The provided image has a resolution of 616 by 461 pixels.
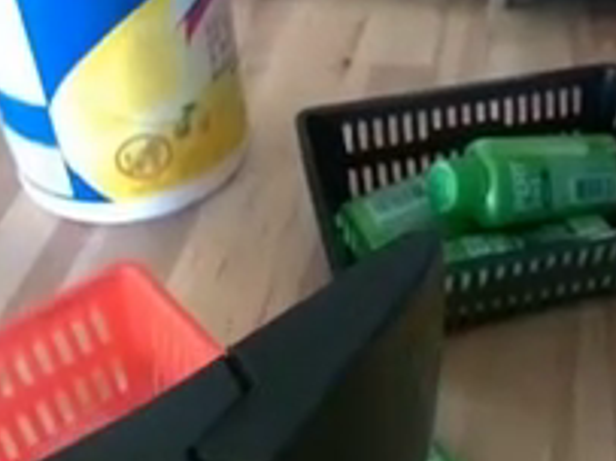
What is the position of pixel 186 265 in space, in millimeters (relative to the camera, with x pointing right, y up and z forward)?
(-50, -14, 458)

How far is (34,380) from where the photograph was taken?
1.238 feet

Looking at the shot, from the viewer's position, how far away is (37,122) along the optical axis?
0.445 metres

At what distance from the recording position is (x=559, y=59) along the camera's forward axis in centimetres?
54.7

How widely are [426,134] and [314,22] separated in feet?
0.561

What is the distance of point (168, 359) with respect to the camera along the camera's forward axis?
14.91 inches

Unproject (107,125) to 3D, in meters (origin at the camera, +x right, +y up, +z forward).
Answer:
(-0.081, 0.045, 0.440)

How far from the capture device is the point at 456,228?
414 mm

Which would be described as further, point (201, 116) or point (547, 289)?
point (201, 116)

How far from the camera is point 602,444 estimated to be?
14.30 inches

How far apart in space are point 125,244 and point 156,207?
20 mm

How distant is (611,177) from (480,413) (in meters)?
0.123

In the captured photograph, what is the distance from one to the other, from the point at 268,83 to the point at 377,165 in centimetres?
12.1

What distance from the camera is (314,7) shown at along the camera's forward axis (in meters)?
0.607

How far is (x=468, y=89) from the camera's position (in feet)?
1.459

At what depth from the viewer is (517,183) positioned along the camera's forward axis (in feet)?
1.333

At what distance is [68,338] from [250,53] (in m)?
0.245

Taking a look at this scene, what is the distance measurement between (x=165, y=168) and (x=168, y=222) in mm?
30

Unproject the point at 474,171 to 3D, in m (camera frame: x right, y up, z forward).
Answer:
(0.069, 0.024, 0.404)
